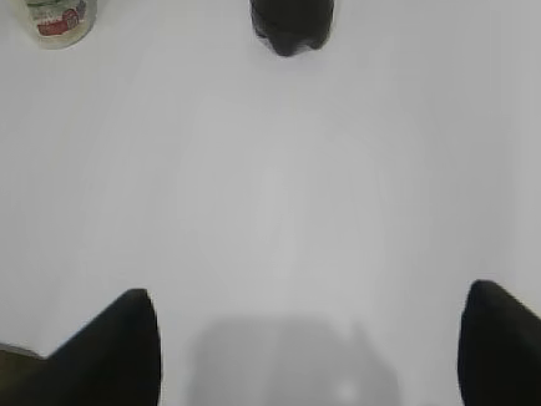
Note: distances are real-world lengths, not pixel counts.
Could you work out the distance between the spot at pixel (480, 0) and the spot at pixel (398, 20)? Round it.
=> ~7 cm
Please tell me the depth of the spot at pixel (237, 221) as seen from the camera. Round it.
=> ~39 cm
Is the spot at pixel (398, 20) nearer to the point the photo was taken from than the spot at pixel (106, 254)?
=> no
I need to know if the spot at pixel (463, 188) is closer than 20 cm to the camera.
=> no
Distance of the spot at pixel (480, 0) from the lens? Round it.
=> ~46 cm
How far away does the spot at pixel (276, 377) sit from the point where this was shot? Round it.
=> ~34 cm
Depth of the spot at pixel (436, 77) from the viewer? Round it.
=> ~43 cm
